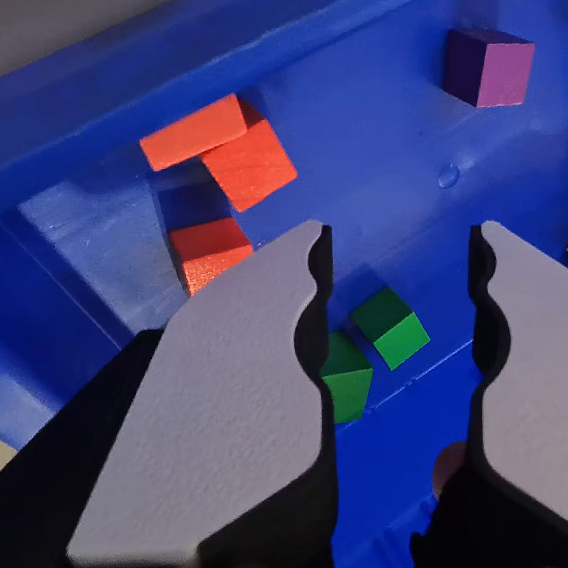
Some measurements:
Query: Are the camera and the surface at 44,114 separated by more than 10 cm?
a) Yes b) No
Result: b)
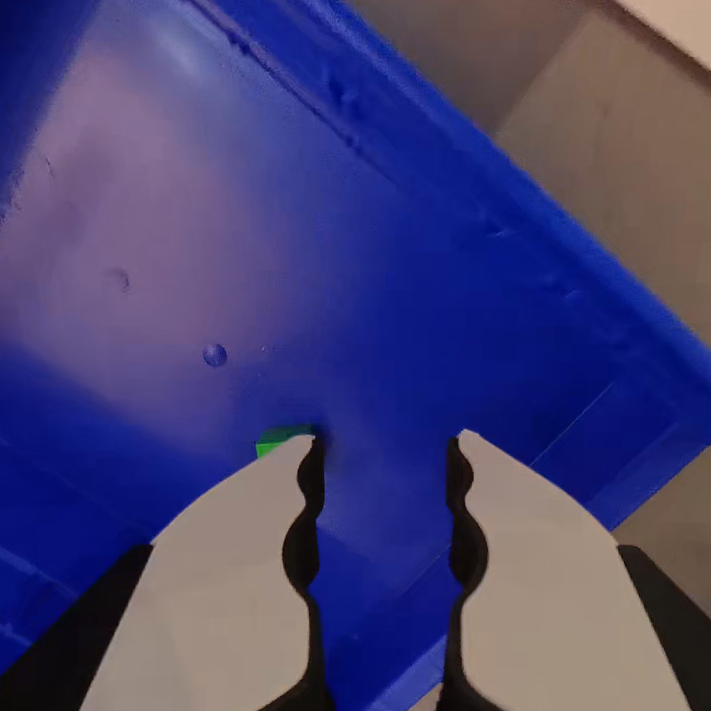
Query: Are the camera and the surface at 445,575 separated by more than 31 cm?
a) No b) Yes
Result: a)
